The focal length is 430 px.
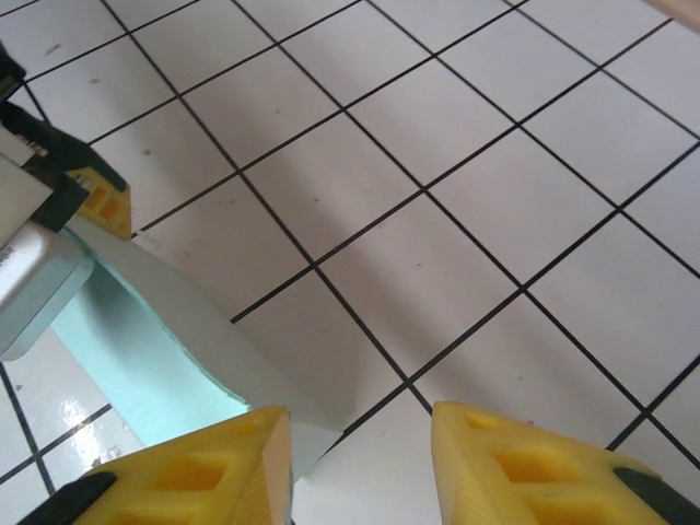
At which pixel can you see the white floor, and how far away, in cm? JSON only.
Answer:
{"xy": [459, 220], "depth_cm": 31.0}

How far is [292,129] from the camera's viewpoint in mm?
347

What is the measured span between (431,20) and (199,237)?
289 millimetres

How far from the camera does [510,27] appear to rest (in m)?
0.390

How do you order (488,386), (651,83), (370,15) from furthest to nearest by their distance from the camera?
(370,15) → (651,83) → (488,386)

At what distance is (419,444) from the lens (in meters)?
0.250

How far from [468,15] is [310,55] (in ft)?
0.502

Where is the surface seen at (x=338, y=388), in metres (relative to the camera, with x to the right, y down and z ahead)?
(-0.007, 0.074, 0.264)

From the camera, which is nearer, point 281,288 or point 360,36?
point 281,288

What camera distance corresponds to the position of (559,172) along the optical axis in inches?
12.78

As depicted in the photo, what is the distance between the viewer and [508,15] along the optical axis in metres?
0.396

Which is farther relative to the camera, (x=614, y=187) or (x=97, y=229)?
(x=614, y=187)

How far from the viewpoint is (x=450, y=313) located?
28.2cm

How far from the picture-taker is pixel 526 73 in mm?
366

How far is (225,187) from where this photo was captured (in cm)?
32.6

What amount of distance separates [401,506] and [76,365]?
0.716 feet

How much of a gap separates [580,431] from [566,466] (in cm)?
22.2

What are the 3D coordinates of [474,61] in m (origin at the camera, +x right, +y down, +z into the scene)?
(0.108, -0.178, 0.373)
